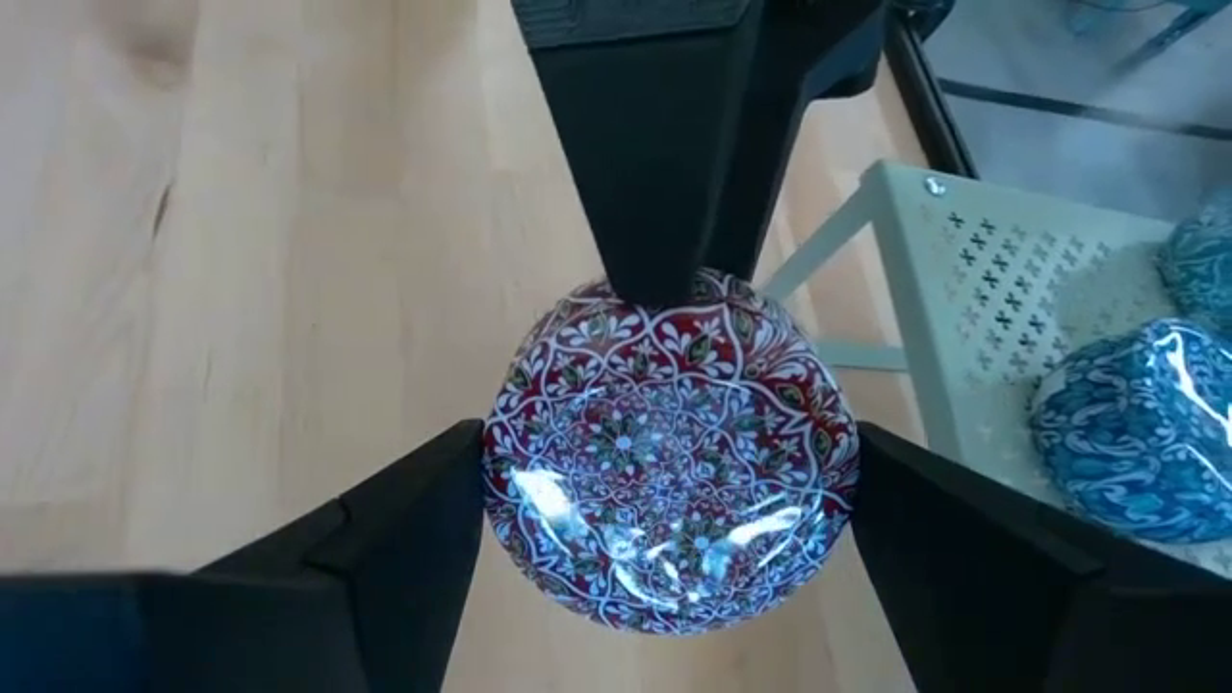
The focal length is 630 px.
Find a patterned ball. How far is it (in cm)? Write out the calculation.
Position in the image: (674, 443)
Endpoints: (654, 310), (688, 631)
Span in pixels = √((688 - 654)² + (631 - 310)²) = 323 px
Real span ≈ 5.2 cm
Depth = focal length · real span / span in pixels = 630 · 5.2 / 323 = 10.1 cm
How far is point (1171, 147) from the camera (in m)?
2.392
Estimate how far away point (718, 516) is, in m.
0.098
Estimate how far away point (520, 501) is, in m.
0.098
